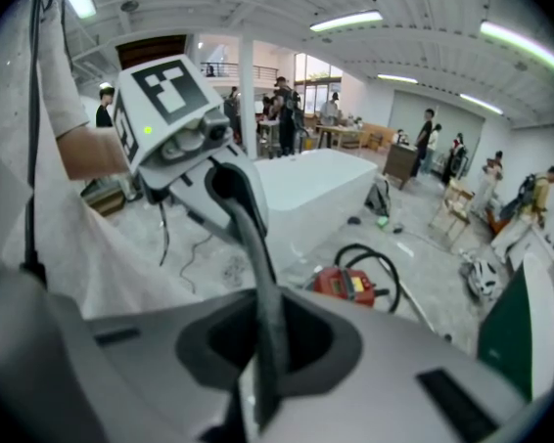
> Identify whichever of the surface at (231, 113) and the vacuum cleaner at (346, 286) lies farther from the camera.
The surface at (231, 113)
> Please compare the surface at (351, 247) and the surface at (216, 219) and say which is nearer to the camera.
The surface at (216, 219)
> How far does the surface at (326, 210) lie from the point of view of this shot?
100.9cm
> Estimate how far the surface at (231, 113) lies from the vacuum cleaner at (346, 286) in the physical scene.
374.7cm
